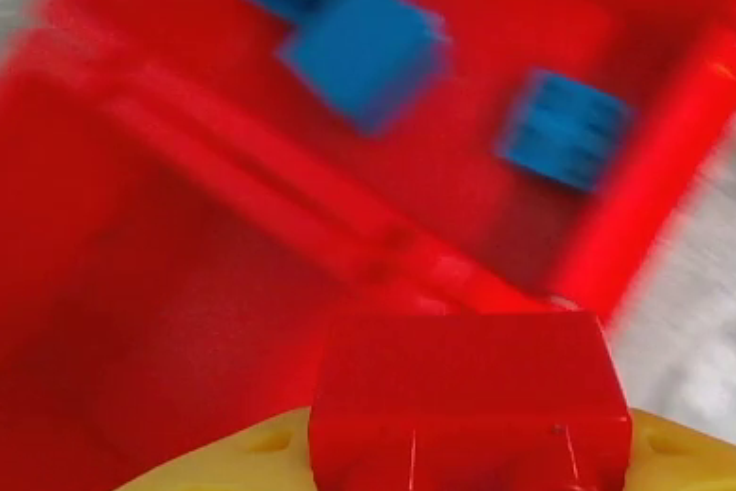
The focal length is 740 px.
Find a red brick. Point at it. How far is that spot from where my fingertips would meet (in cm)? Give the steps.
Where the fingertips would meet: at (464, 459), depth ≈ 9.3 cm
Red brick: at (470, 454), depth ≈ 7.0 cm
Forward = object depth - fingertip depth = 7.0 - 9.3 = -2.3 cm
Right of the fingertips ≈ 0.0 cm
Down from the fingertips ≈ -0.9 cm
Distance = √(forward² + right² + down²) = √((-2.3)² + 0.0² + (-0.9)²) = 2.5 cm
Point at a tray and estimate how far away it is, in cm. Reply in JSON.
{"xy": [674, 180], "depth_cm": 20.8}
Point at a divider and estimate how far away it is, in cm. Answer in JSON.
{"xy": [248, 170], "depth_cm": 18.6}
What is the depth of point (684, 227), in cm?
24.3
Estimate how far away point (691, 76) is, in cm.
20.6
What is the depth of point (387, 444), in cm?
7.0
